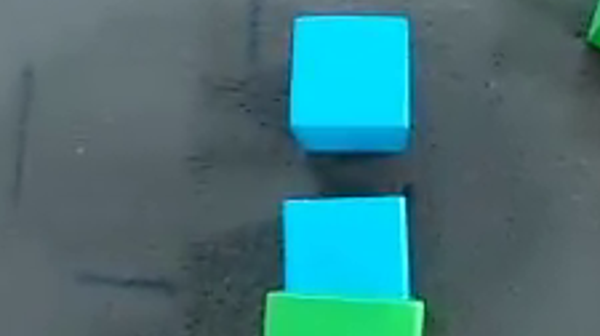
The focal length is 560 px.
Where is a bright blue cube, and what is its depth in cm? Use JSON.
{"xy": [348, 57], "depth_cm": 14.2}
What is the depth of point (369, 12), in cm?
17.7
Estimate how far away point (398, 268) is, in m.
0.132
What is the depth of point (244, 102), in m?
0.173
